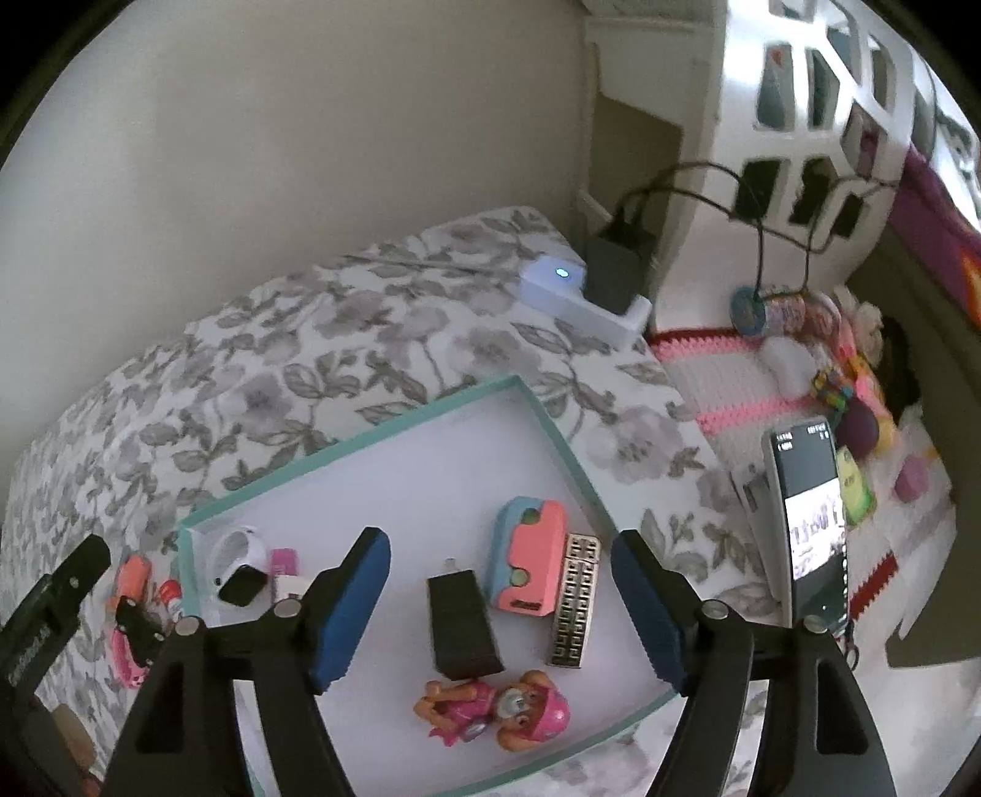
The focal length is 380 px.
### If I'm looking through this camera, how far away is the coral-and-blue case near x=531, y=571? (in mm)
199 millimeters

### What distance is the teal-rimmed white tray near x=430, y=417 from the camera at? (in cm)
25.4 centimeters

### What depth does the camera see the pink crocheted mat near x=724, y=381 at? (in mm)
302 millimeters

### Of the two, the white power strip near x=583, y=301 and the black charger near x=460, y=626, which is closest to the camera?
the black charger

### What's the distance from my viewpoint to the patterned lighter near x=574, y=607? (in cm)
19.2 centimeters

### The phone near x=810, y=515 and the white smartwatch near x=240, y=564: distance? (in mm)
371 millimeters

